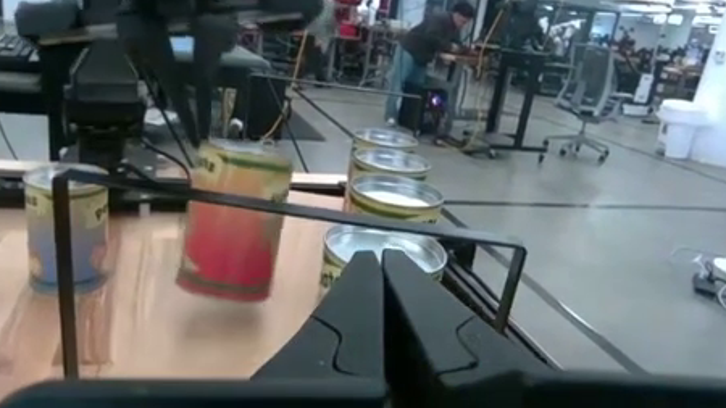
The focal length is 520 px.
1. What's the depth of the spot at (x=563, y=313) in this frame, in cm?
about 234.7 centimeters
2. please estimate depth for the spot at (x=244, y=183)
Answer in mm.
about 339 millimeters
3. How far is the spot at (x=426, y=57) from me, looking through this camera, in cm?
about 440.7 centimeters
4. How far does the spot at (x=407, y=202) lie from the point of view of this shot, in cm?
about 36.8 centimeters
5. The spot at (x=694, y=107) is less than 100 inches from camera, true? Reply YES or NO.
NO
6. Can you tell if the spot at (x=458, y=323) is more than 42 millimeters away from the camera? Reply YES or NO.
YES
